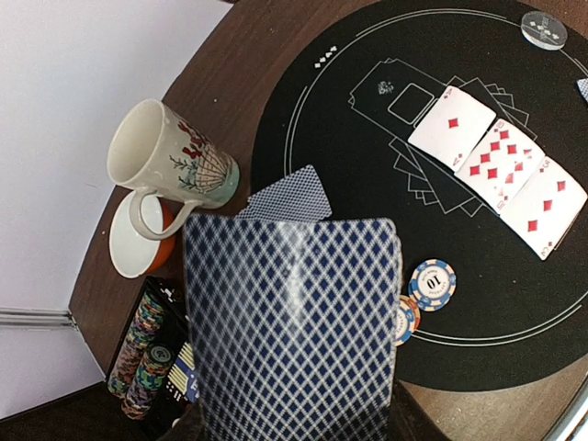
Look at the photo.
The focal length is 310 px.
how far is the point at [506, 302] from the point at [165, 180] in real life
Reply in plain English.
Answer:
My estimate is 33.6cm.
depth from camera for the point at [230, 132]
Reply in plain English.
Answer:
It's about 39.5cm away.
How much distance lies between the point at [333, 234] and the point at [230, 132], point to point? Reply in plain English.
Answer:
36.4cm or so.
